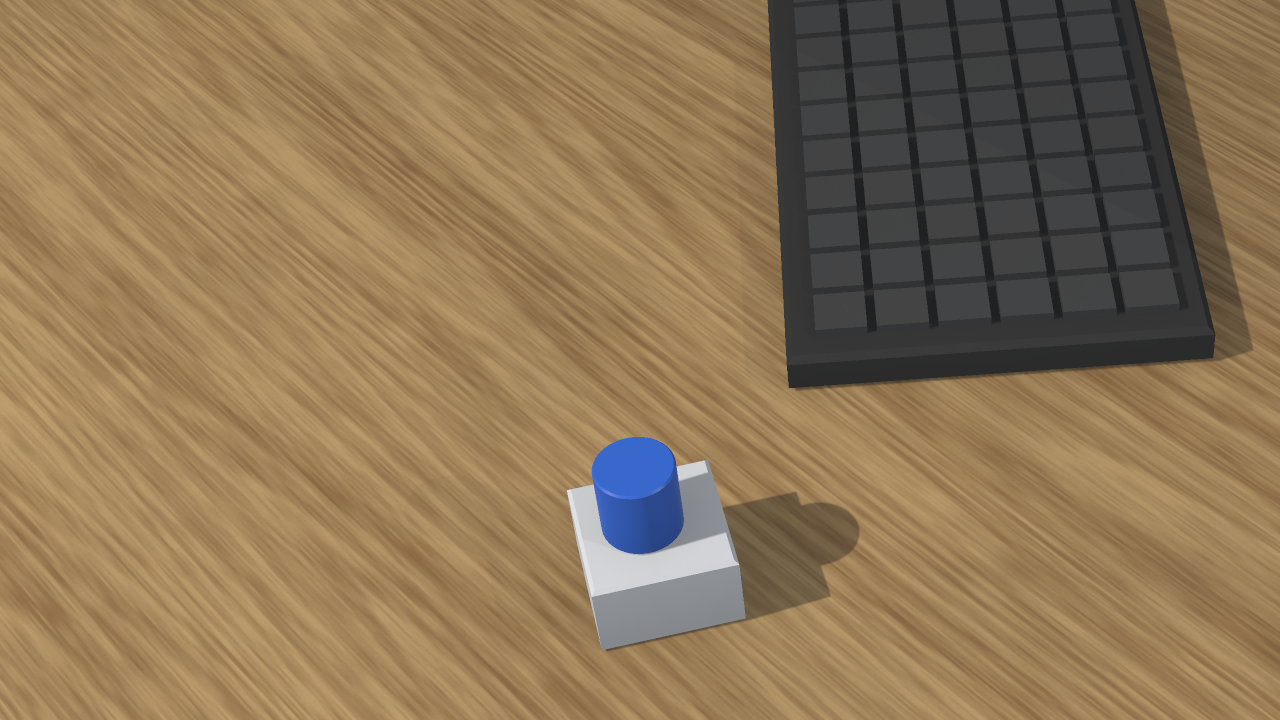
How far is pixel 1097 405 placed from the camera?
71.3cm

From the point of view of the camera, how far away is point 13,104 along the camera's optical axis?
884 millimetres

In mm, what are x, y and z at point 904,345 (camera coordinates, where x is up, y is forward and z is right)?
(4, 720, 81)

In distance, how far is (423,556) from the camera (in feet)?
2.293

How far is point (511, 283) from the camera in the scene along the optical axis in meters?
0.781

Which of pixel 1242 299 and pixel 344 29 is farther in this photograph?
pixel 344 29

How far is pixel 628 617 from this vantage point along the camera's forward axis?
65.7cm

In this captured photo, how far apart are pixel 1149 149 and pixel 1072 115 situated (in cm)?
2.9

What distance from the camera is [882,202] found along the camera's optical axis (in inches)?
30.09

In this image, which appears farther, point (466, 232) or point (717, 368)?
point (466, 232)

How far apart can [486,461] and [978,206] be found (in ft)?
0.594

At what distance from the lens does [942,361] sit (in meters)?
0.721

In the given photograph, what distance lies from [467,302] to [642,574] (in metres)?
0.160

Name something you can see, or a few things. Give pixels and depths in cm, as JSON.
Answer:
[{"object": "block", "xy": [664, 576], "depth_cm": 65.0}]

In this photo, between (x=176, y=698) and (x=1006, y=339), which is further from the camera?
(x=1006, y=339)

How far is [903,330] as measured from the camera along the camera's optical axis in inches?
28.54

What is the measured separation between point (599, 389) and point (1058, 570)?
15.9cm

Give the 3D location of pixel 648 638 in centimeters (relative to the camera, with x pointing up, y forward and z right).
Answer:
(-7.9, 66.5, 0.2)
